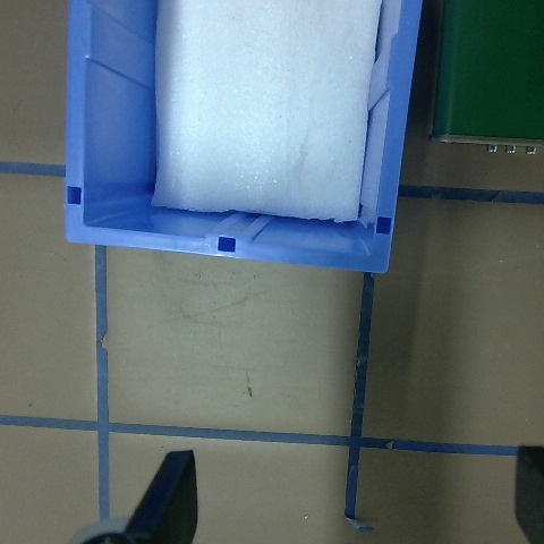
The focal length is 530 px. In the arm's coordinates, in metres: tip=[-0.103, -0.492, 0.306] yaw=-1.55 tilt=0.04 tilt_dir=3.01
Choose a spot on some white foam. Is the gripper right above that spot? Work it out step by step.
White foam: pixel (264, 78)
Where the gripper would land: (329, 286)
Error right in the image ≈ -0.047 m
Error up in the image ≈ 0.170 m
Image right, in the arm's axes = (cos(yaw), sin(yaw)) = (cos(-1.55), sin(-1.55)) = (0.021, -1.000)
Image up, in the arm's axes = (-sin(yaw), cos(yaw)) = (1.000, 0.021)
Move = error right * image right + error up * image up = -0.047 * (0.021, -1.000) + 0.170 * (1.000, 0.021) = (0.169, 0.051) m
Target = tip + move = (-0.103, -0.492) + (0.169, 0.051) = (0.066, -0.441) m
Length of the move = sqrt(0.169^2 + 0.051^2) = 0.177 m
Lined up (within 0.02 m)? 0.177 >= 0.02, so no
